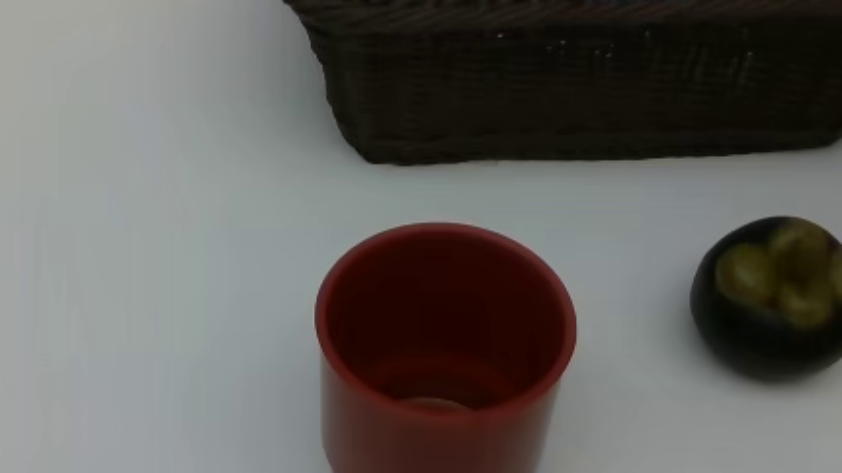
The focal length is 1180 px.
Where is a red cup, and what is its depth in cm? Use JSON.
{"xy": [442, 321], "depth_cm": 41.9}
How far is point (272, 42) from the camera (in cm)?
59.3
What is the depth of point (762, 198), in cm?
52.9
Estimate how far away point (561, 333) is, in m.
0.37
